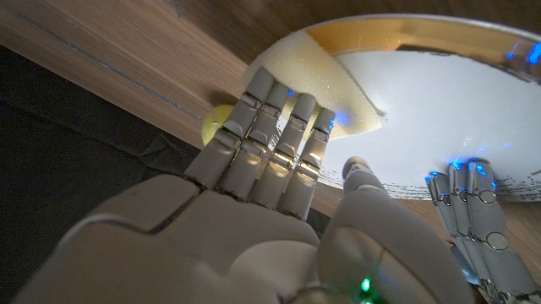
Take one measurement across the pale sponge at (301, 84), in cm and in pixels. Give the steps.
Real span ≈ 8.4 cm
Endpoints: (265, 50), (355, 133)
Span in pixels = √((355 - 265)² + (133 - 50)²) = 122 px
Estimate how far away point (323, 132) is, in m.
0.125
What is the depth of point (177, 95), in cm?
21.1
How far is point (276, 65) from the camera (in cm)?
11.5
